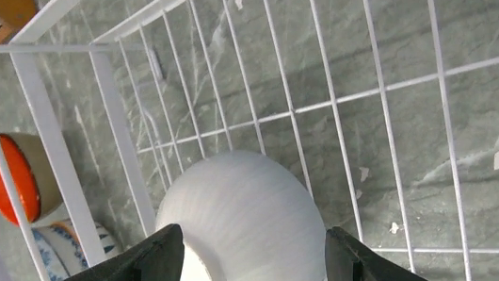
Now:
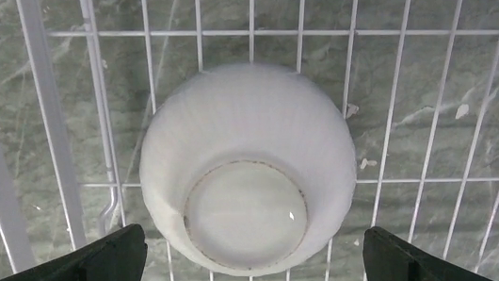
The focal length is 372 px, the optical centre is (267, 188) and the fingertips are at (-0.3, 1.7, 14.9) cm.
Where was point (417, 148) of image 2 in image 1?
[454, 208]
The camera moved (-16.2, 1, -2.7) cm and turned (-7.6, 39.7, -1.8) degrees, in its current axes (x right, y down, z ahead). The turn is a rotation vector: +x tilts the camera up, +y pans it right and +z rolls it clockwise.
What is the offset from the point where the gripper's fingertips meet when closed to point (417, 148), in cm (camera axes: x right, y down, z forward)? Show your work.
In image 1: (454, 208)
Lens distortion: small
Without the rotation = (454, 208) rotated by (7.6, -39.7, 1.8) degrees = (181, 158)
Shift in x = 181 - 417 = -236 px
Pixels from centre = 181 - 267 = -86 px
Depth = (focal length · move right - pixels from centre · move ahead) / shift = (372 · (-16.2) - (-86) · (-2.7)) / (-236) = (-6026.4 - 232.2) / (-236) = -6258.6 / (-236) = 26.5 cm
Right of the camera = (x - centre x) · depth / focal length = (417 - 267) · 26.5 / 372 = 10.7 cm
Down from the camera = (y - centre y) · depth / focal length = (148 - 188) · 26.5 / 372 = -2.8 cm
Offset = (right, down, depth) - fingertips = (10.7, -2.8, 26.5) - (-0.3, 1.7, 14.9) = (11.0, -4.5, 11.6) cm
If I closed now, would that point be between the fingertips? no
